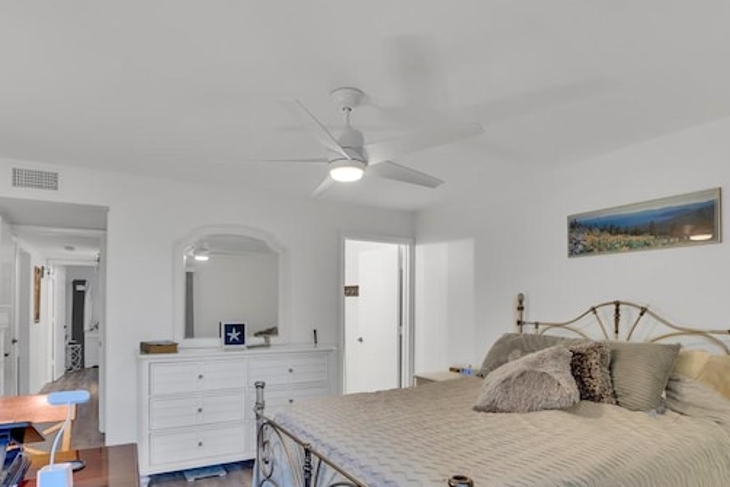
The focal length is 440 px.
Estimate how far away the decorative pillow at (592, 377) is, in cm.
243.2
